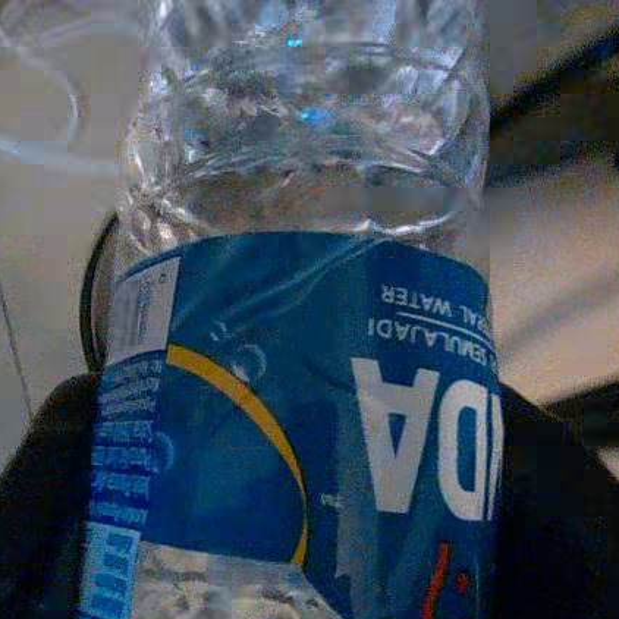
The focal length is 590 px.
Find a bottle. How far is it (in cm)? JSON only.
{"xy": [298, 451], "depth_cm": 5.9}
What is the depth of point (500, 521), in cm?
6.6
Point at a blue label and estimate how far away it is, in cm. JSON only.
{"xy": [301, 409], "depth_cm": 5.9}
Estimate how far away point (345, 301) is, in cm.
6.1
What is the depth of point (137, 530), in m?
0.063
